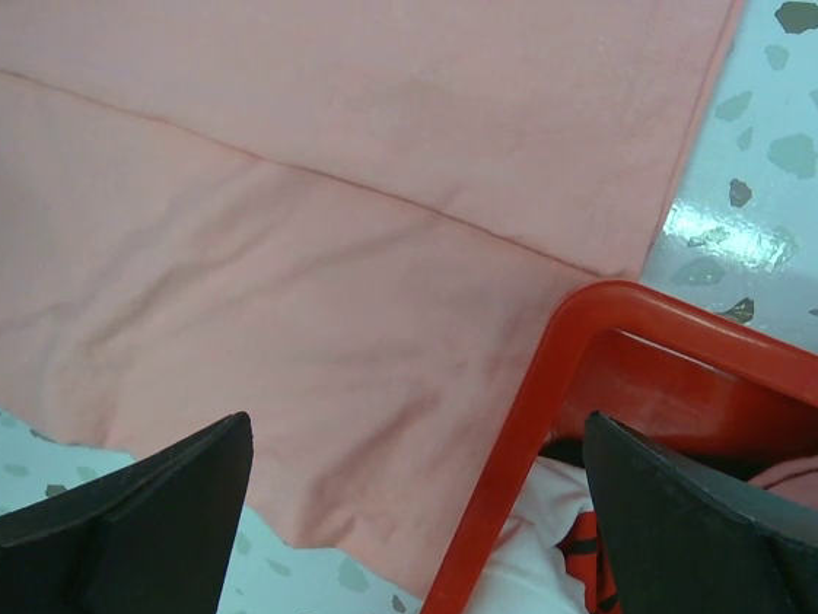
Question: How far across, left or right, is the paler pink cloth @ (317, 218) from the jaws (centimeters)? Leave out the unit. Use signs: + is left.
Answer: 4.6

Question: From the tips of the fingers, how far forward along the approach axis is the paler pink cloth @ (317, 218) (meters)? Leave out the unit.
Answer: 0.134

